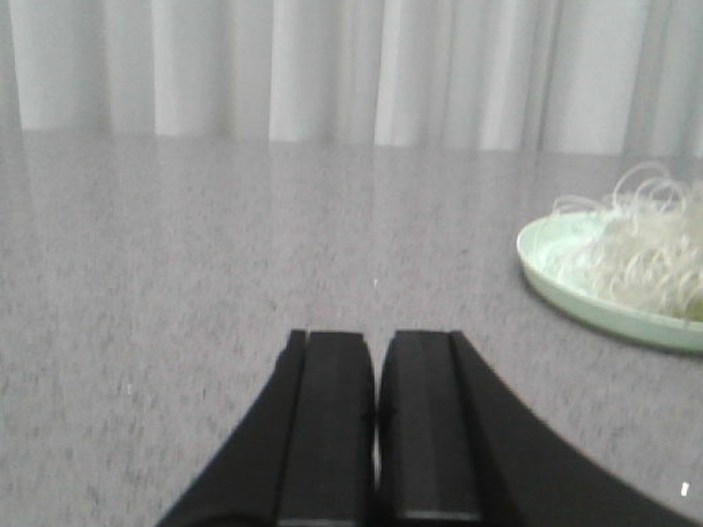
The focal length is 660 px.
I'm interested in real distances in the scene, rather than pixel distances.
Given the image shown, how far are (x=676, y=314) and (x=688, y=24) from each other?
56.0 centimetres

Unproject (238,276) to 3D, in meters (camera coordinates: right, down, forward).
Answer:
(-0.071, 0.008, 0.421)

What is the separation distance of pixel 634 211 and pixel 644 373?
87 mm

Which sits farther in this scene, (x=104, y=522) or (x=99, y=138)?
(x=99, y=138)

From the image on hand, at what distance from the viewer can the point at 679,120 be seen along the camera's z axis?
80.1cm

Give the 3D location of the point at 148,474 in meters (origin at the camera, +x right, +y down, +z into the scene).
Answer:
(-0.075, 0.078, 0.255)

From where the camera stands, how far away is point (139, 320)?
14.36 inches

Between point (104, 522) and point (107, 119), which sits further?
point (107, 119)

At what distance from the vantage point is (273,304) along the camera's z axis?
0.387 meters

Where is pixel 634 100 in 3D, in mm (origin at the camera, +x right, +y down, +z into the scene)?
(342, -196, 781)

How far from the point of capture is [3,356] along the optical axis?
32.8cm

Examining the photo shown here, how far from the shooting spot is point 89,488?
9.78 inches

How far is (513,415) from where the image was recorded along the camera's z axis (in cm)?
8.7

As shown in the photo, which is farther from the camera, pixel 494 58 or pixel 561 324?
pixel 494 58

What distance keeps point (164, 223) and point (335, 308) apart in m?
0.188

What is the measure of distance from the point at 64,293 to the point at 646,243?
32.6 cm

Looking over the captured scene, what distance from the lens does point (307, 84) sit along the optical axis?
2.517 feet

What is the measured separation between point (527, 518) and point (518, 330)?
31.1 cm

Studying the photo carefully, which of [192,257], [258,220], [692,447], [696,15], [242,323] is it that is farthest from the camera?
[696,15]

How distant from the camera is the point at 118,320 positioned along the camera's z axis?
0.364 meters

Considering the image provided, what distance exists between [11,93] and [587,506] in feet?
2.803

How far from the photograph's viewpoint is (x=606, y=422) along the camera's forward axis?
0.293 m

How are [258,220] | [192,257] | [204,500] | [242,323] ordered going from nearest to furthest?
[204,500] → [242,323] → [192,257] → [258,220]
